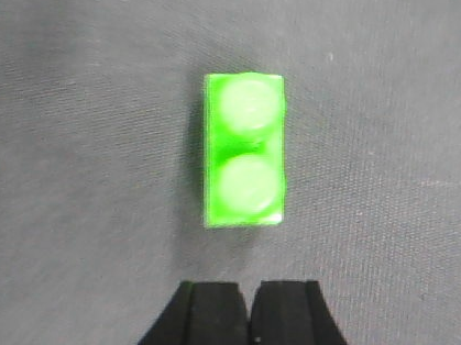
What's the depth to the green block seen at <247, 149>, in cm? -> 22.3 cm
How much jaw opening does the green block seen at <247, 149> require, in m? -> 0.034 m
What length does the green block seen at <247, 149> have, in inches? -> 2.4 in
